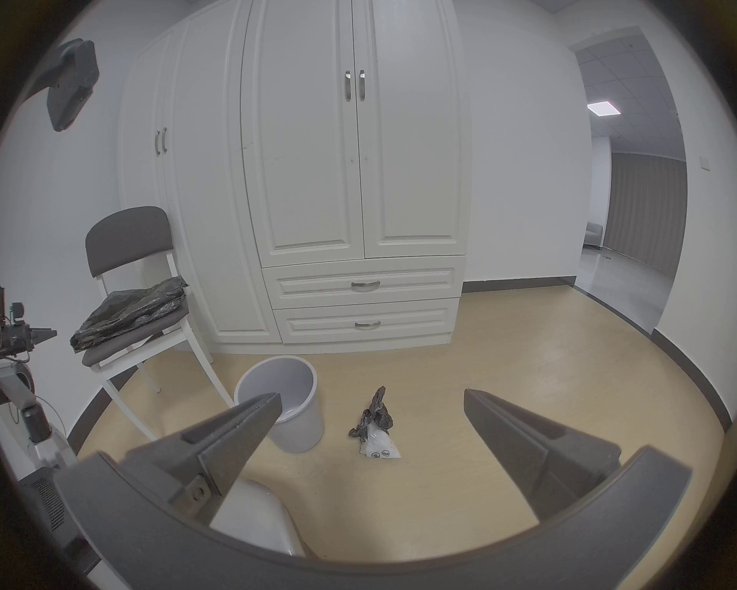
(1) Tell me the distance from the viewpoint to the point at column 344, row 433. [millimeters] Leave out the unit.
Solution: 560
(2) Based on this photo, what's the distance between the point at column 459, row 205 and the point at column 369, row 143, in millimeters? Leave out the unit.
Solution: 375
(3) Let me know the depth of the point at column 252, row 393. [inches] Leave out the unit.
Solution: 19
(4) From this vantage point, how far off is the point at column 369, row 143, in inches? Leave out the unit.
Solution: 21
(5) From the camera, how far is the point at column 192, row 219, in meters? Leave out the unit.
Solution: 0.59
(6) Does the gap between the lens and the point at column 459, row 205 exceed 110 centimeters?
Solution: Nope.
